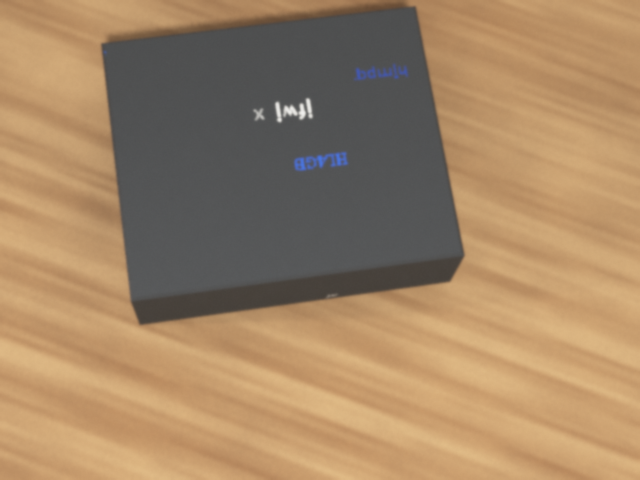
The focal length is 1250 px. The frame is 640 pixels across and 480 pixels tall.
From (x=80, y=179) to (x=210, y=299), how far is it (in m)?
0.057

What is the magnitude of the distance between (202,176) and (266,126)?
2.2 centimetres

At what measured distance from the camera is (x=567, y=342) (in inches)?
13.56

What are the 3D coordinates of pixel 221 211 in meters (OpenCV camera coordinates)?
(-0.025, -0.007, 0.322)

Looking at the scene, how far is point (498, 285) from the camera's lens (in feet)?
1.143

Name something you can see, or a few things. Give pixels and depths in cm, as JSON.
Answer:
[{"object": "box", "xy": [279, 164], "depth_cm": 32.7}]

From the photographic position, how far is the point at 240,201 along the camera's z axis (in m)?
0.323

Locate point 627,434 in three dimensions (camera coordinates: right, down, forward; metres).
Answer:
(0.083, 0.052, 0.338)

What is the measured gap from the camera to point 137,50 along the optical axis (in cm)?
33.4

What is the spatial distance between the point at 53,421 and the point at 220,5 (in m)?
0.130

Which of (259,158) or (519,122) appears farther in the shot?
(519,122)

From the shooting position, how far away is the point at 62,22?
0.366m

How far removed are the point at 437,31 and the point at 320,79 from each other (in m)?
0.054

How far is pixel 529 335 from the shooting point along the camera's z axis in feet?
1.130

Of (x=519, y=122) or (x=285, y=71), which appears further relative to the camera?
(x=519, y=122)

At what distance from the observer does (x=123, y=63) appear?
1.092 ft

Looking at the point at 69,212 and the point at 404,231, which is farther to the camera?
the point at 69,212

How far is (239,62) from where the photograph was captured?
335mm
